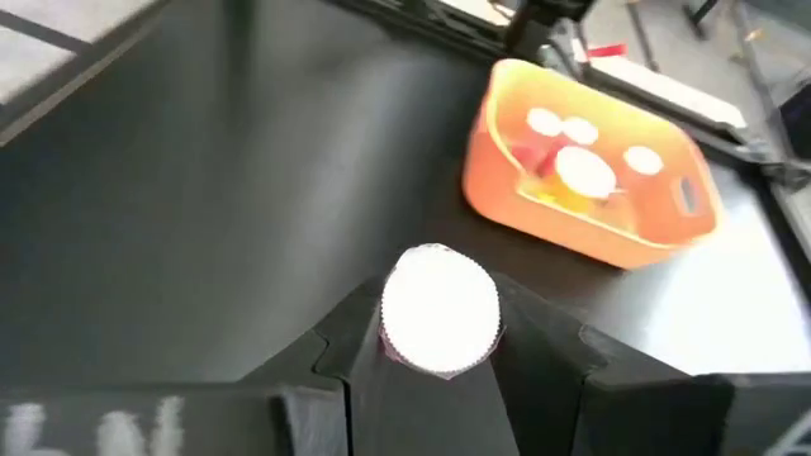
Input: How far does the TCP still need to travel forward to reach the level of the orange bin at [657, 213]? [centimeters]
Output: approximately 24.6 cm
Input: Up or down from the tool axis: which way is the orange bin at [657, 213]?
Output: down
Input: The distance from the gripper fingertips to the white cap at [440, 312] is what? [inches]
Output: approximately 1.1 in
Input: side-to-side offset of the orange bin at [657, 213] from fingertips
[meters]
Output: right by 0.212 m
